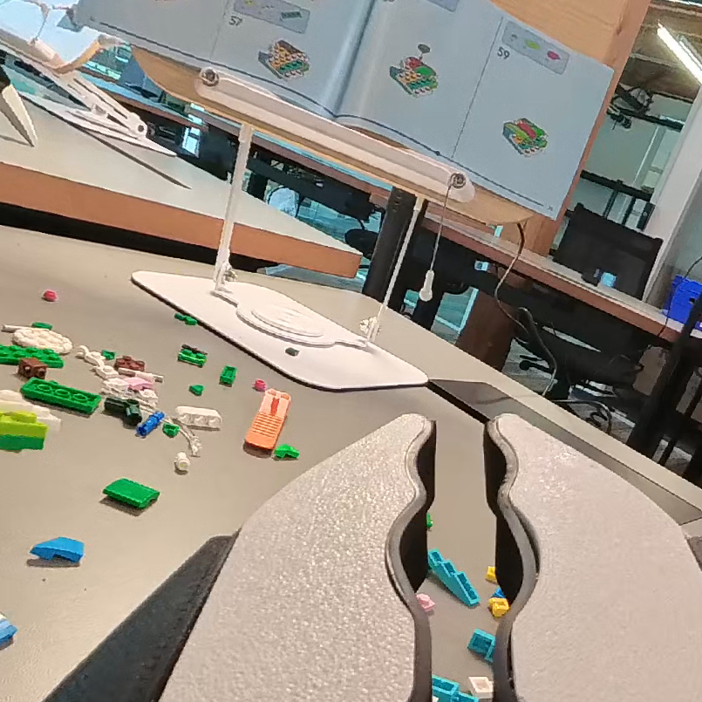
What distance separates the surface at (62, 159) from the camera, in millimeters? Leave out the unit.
792
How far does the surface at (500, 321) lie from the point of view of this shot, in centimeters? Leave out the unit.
317
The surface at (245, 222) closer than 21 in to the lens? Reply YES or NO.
NO.
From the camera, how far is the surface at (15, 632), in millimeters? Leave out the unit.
216
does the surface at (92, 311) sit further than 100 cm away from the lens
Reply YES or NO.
NO.
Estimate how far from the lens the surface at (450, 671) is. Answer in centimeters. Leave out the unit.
25
